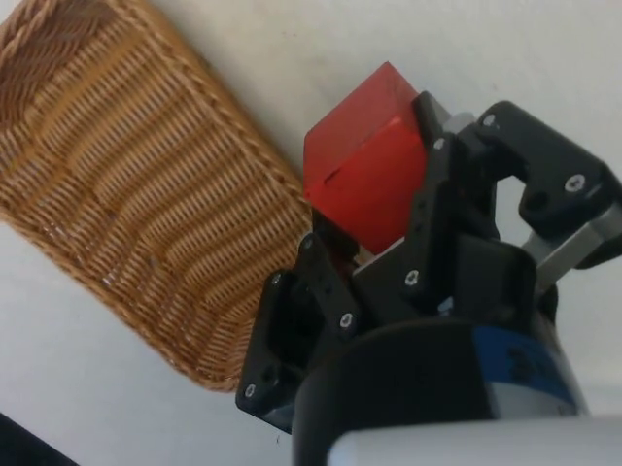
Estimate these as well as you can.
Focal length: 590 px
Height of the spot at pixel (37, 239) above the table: 58 millimeters.
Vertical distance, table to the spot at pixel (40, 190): 32 millimeters.
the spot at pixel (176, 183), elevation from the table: 15 millimeters.
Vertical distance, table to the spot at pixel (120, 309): 61 millimeters.
